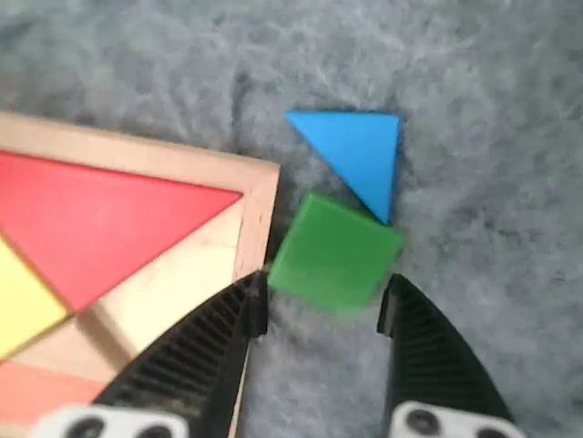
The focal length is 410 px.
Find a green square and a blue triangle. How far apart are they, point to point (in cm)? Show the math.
Green square: at (334, 257), depth ≈ 13.6 cm
Blue triangle: at (357, 141), depth ≈ 12.6 cm
Gap in the image plane ≈ 3.7 cm
Depth gap = 13.6 - 12.6 = 1.0 cm
Distance = √(gap in the image plane² + depth gap²) = √(3.7² + 1.0²) = 3.8 cm
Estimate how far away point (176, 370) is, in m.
0.087
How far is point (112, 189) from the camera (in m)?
0.129
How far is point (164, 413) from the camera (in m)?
0.076
